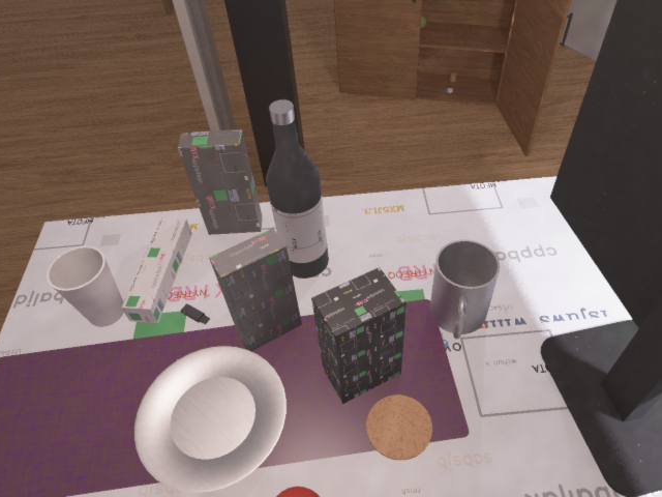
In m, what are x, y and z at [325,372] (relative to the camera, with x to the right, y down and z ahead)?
(-0.008, 0.174, 0.744)

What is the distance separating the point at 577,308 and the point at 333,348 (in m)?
0.41

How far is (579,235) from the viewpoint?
2.393 ft

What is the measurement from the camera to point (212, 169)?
82.2cm

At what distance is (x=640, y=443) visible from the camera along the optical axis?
2.113 feet

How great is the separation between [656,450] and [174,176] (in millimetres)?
2175

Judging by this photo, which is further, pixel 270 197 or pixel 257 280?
pixel 270 197

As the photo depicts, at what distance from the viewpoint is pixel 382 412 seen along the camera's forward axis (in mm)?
700

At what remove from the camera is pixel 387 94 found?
106.22 inches

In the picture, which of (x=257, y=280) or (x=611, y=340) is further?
(x=611, y=340)

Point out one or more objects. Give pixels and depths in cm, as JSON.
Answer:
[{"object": "box", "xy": [157, 271], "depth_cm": 83.9}, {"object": "plug", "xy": [194, 314], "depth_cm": 81.7}, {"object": "bottle", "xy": [296, 197], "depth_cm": 72.2}]

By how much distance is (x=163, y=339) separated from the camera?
31.60 inches

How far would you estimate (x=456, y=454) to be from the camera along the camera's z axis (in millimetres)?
662

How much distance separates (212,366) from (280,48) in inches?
54.59

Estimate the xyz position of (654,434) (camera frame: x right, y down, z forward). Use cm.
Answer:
(40.4, 23.2, 65.0)

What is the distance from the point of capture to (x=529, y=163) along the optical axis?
232.0 centimetres

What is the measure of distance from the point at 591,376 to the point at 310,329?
0.40 meters

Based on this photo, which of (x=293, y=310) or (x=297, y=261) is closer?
(x=293, y=310)
